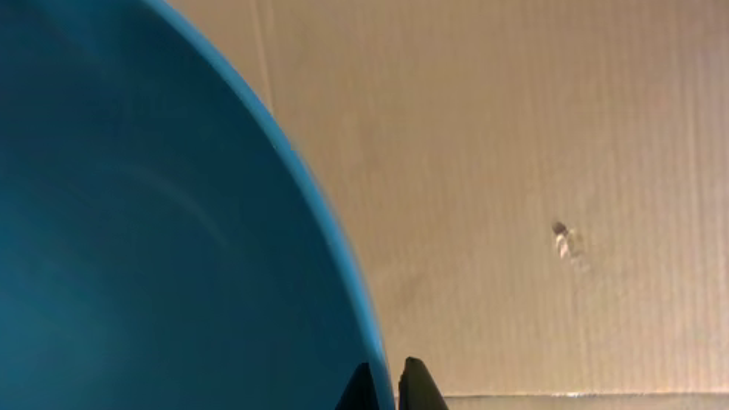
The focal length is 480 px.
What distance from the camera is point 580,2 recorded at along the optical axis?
0.285m

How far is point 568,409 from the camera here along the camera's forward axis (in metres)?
0.319

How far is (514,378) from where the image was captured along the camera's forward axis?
1.074ft

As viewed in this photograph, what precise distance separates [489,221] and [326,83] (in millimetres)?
147

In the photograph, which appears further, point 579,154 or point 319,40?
point 319,40

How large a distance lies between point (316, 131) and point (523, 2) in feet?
0.521

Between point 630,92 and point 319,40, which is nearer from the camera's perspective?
point 630,92

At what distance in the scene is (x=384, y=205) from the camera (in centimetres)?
33.8

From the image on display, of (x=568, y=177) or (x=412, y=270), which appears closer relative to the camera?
(x=568, y=177)

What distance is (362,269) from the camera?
1.150 ft

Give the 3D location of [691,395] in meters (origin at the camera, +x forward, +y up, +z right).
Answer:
(0.297, -0.124, 0.213)

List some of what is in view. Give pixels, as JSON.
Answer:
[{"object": "dark blue plate", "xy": [106, 257]}]

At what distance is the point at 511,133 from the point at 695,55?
11.1cm

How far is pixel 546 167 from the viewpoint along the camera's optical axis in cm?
30.2

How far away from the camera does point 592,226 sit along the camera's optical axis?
29.9 cm

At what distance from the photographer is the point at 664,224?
0.942 ft

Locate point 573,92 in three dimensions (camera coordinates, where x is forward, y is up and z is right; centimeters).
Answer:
(29.2, 6.9, 12.9)
